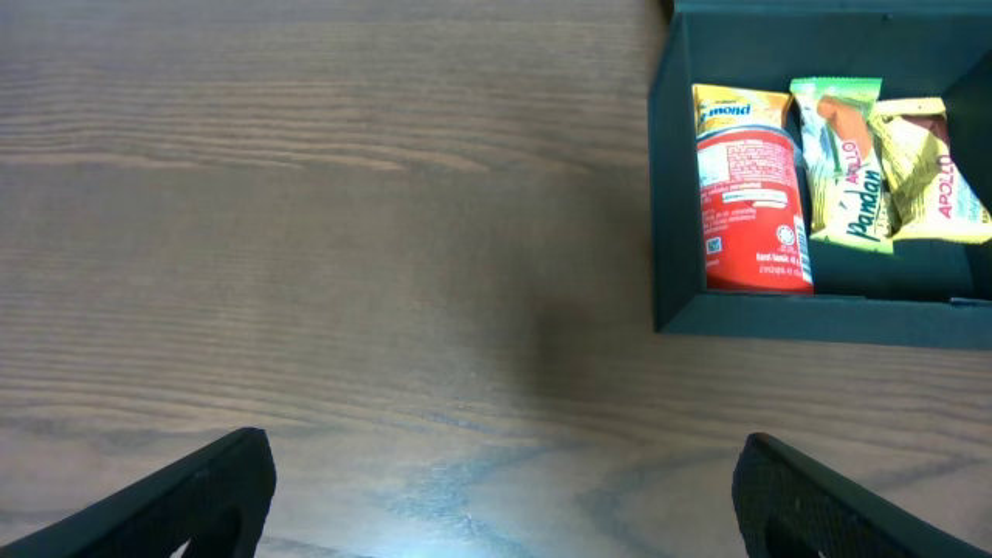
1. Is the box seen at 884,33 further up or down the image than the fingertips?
up
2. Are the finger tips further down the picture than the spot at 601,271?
yes
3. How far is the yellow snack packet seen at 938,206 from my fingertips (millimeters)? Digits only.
331
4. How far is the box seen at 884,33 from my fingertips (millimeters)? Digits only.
355
